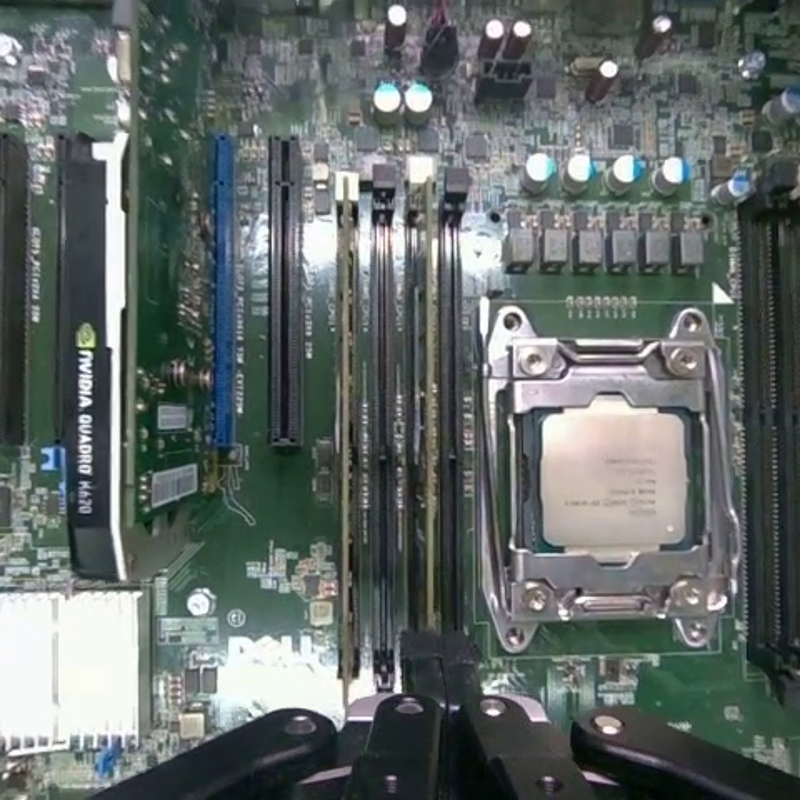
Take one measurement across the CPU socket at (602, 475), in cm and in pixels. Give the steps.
Actual span ≈ 7.7 cm
Opposite edges: (477, 475), (732, 475)
Apparent span = 732 - 477 = 255 px
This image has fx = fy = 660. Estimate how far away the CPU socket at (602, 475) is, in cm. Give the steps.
Distance from the camera = focal length × actual span / apparent span = 660 × 7.7 / 255 = 19.9 cm
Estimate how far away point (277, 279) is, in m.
0.19
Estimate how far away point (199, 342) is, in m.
0.17
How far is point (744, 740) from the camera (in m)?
0.20
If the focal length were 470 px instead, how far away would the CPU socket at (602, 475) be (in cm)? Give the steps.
Distance from the camera = focal length × actual span / apparent span = 470 × 7.7 / 255 = 14.2 cm
